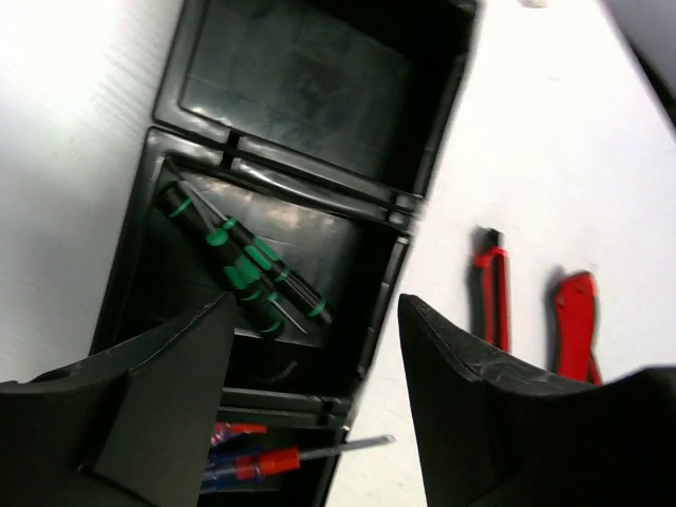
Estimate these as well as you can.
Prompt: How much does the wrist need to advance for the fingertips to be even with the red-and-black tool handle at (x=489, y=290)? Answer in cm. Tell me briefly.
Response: Approx. 11.9 centimeters.

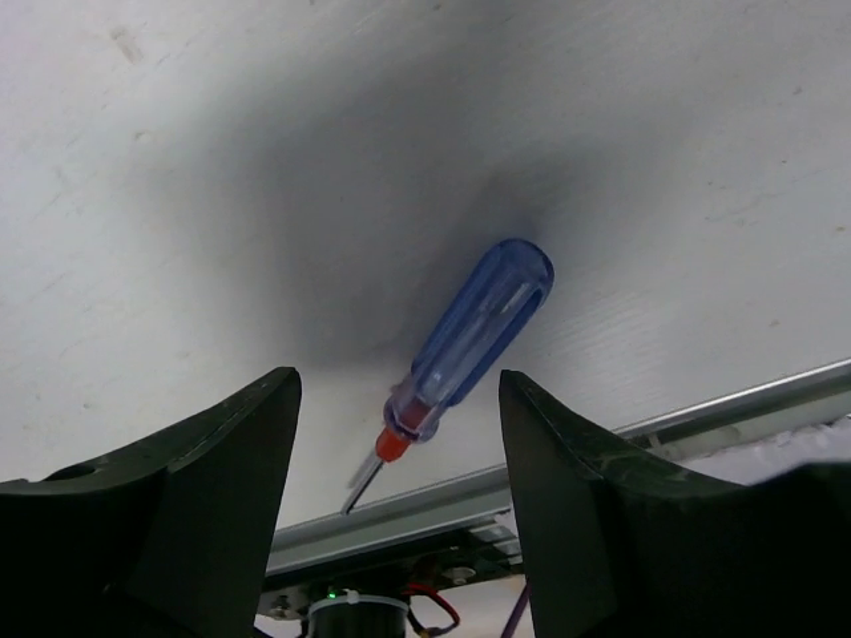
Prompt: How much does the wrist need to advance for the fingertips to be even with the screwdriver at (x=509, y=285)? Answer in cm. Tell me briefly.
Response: Approx. 1.4 centimeters.

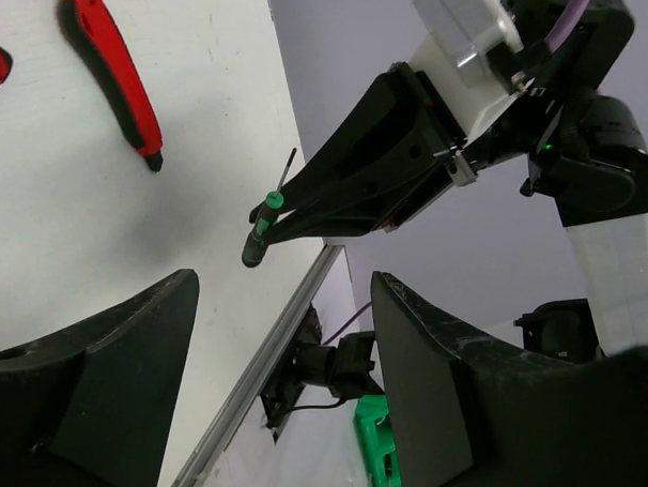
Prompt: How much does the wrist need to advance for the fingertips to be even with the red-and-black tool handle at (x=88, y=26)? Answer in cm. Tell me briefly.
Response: Approx. 24.0 centimeters.

